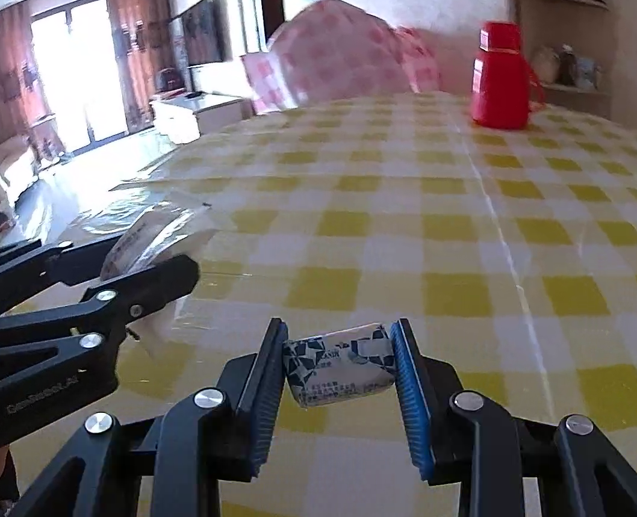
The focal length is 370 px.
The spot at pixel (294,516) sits 0.17 m from the camera.
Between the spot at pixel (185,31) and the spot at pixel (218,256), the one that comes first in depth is the spot at pixel (218,256).
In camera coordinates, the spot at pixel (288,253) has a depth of 0.38 m.
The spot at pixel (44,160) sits 3.95 m from the camera.
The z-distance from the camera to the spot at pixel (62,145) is 4.10 m.
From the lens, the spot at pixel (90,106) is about 4.18 m away.
